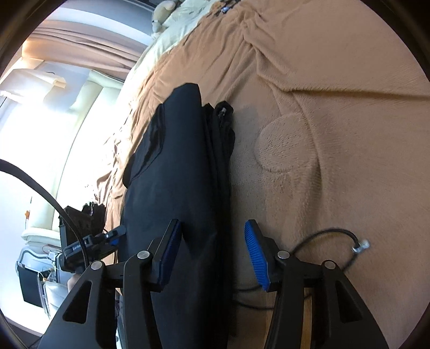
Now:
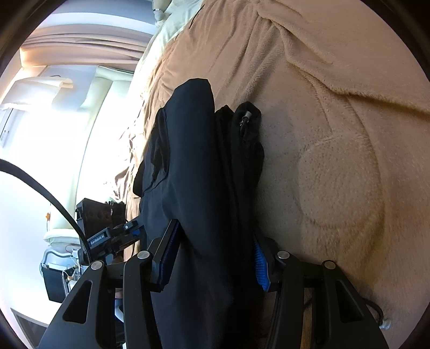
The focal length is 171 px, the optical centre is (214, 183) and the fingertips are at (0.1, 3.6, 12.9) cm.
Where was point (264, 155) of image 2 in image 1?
[235, 138]
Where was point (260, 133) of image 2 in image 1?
[233, 123]
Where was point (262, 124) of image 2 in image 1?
[235, 118]
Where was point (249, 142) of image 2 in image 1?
[224, 127]
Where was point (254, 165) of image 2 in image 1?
[228, 143]
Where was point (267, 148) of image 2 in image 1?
[237, 133]
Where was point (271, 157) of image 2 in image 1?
[240, 139]
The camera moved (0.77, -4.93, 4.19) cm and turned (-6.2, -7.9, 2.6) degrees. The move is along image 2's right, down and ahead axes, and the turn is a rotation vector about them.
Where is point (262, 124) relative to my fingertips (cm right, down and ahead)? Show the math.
Same point in image 1: (235, 118)
Lens distortion: too large to triangulate
Depth ~ 12.3 cm
Right of the camera ~ 3.7 cm
Down from the camera ~ -4.5 cm
Offset = (right, down, depth) - fingertips = (3.7, -4.5, 12.3) - (0.1, 3.6, 12.9) = (3.6, -8.1, -0.6) cm
Between the fingers? no
